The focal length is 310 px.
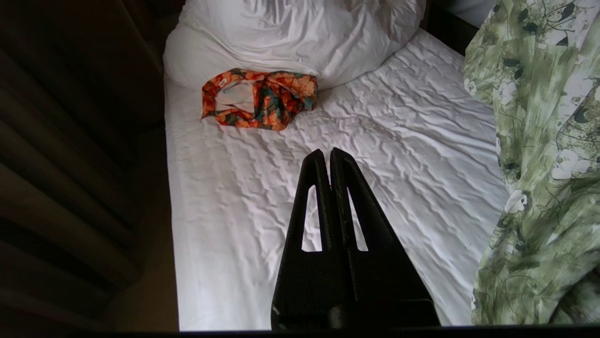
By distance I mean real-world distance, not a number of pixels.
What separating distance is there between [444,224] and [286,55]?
0.765m

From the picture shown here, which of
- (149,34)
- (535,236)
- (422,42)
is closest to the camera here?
(535,236)

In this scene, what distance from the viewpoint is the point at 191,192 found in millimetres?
942

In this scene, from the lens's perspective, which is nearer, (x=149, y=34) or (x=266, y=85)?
(x=266, y=85)

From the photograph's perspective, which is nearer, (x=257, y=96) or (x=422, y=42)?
(x=257, y=96)

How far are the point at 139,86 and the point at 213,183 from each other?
1.344 meters

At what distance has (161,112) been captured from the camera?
206.6 cm

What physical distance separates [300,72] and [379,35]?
328mm

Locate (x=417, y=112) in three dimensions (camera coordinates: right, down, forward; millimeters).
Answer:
(391, -205, 985)

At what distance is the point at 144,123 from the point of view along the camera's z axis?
2.094m

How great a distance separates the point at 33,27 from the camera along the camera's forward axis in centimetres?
148.5

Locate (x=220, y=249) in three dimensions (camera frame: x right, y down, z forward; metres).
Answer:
(-0.203, 0.196, 0.795)

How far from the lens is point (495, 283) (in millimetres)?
547

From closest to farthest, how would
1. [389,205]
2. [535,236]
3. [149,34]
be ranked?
[535,236] → [389,205] → [149,34]

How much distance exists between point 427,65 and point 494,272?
2.776 ft

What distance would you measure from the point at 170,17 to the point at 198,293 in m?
1.466

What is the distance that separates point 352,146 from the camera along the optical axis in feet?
3.107

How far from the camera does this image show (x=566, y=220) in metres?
0.433

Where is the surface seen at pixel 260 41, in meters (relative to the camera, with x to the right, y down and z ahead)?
(-0.133, -0.482, 1.086)

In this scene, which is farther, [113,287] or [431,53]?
[113,287]

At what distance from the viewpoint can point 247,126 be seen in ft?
3.574

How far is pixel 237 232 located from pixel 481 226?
0.610 metres

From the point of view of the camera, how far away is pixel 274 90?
1.042m
